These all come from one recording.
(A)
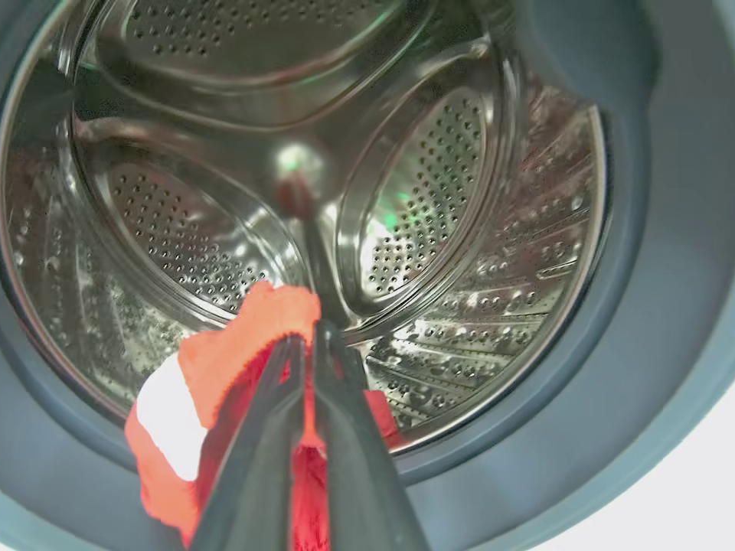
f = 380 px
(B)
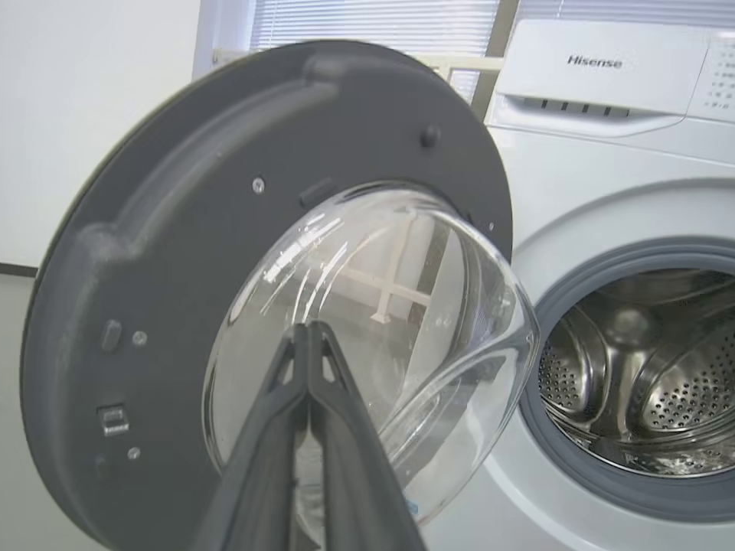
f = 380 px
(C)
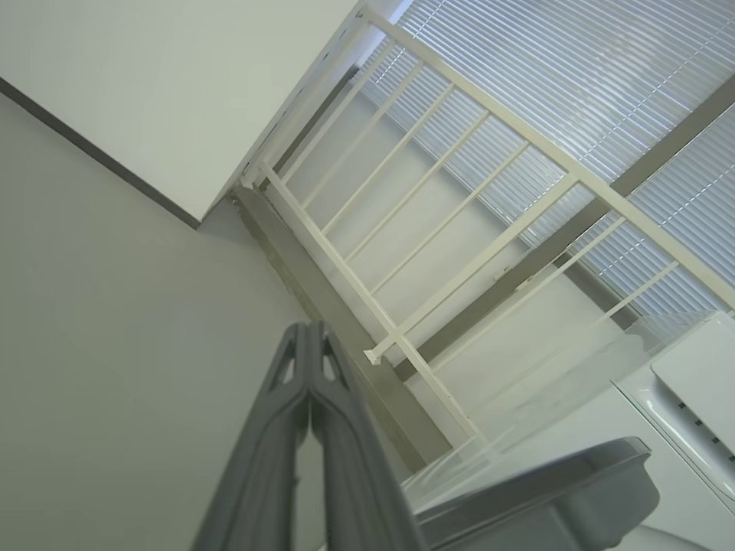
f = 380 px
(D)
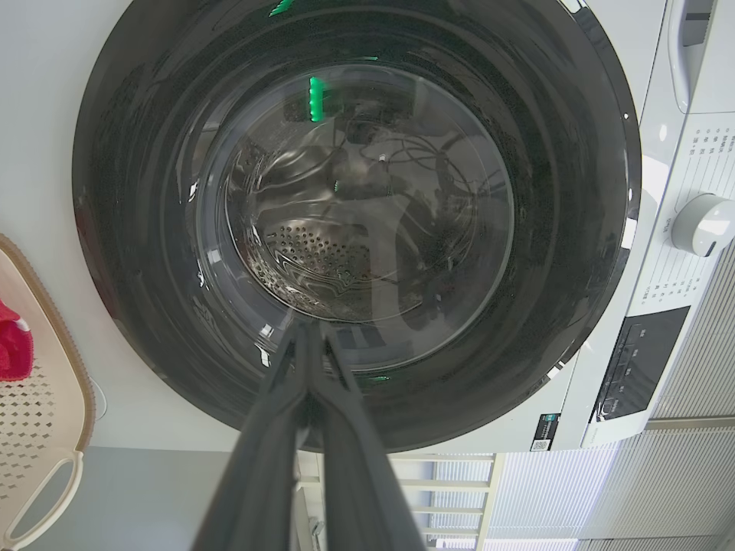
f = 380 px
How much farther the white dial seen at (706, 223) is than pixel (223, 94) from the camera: 78 millimeters.
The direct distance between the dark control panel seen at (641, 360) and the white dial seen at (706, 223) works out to 151 millimeters.
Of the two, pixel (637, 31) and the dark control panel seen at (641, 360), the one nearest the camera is pixel (637, 31).
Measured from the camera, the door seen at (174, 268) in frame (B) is 165 millimeters away.
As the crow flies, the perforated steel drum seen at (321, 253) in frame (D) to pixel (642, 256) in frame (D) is 298 millimeters.
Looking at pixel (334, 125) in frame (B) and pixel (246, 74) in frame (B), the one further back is pixel (334, 125) in frame (B).
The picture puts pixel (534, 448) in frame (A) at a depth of 214 millimeters.
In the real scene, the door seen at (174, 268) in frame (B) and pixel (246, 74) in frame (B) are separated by 102 millimeters, point to point.
